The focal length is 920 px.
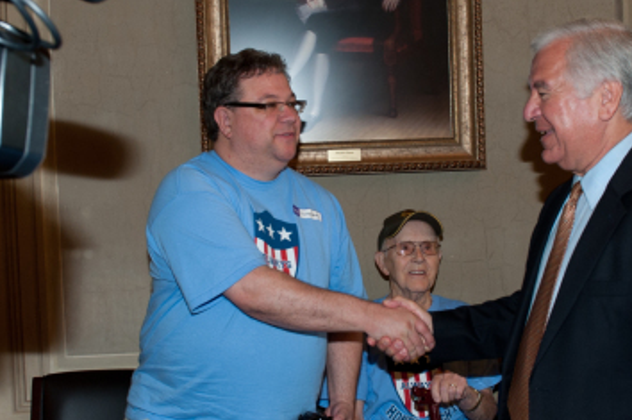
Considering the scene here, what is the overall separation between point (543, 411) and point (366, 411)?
121cm

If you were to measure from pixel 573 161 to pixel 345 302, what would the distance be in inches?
27.2

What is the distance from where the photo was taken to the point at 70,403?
10.7ft

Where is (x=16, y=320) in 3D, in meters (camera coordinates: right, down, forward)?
(-1.12, 0.41, 3.45)

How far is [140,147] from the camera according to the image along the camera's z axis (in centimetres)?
349

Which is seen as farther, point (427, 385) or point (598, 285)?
point (427, 385)

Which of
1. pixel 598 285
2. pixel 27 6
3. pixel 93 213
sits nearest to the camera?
pixel 27 6

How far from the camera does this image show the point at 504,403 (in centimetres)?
227

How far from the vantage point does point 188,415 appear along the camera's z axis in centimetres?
248

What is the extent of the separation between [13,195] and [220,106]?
1157mm

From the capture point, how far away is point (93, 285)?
3511 millimetres

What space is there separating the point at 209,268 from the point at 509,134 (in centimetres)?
167

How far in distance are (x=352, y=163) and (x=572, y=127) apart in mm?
1395

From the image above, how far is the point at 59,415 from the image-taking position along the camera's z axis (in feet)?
10.6

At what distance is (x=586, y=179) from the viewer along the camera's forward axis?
86.8 inches

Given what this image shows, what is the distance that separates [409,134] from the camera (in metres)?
3.54

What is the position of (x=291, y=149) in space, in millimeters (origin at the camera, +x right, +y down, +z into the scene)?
(-69, -174, 2625)

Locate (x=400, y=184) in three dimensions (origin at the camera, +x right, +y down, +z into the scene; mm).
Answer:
(331, -98, 3586)

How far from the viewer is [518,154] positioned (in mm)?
3621

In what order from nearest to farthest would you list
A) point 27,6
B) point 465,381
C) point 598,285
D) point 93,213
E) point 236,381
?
point 27,6
point 598,285
point 236,381
point 465,381
point 93,213

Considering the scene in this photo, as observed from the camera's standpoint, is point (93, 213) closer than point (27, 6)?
No

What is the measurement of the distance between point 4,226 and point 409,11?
5.67ft
